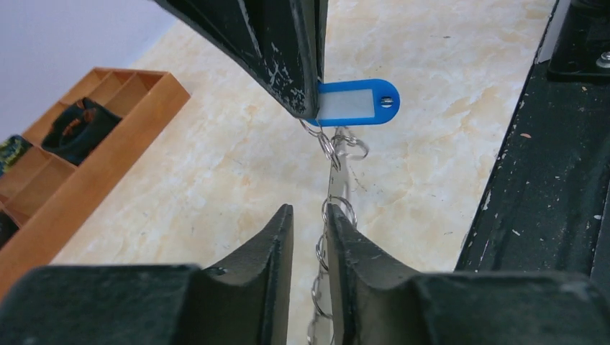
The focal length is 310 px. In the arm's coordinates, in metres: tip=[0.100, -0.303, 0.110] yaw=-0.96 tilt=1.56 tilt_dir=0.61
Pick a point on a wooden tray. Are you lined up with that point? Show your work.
Wooden tray: at (52, 199)
Going straight down, the gripper lands at: (360, 281)
Error right in the picture ≈ -0.338 m
Error up in the picture ≈ 0.123 m
Picture right, in the arm's axes = (cos(yaw), sin(yaw)) = (cos(-0.96), sin(-0.96)) = (0.574, -0.819)
Picture up, in the arm's axes = (-sin(yaw), cos(yaw)) = (0.819, 0.574)
Move = error right * picture right + error up * picture up = -0.338 * (0.574, -0.819) + 0.123 * (0.819, 0.574) = (-0.093, 0.347) m
Target = tip + move = (0.100, -0.303) + (-0.093, 0.347) = (0.007, 0.044) m
Length of the move = sqrt((-0.093)^2 + 0.347^2) = 0.359 m
Lined up (within 0.02 m)? 0.359 >= 0.02, so no
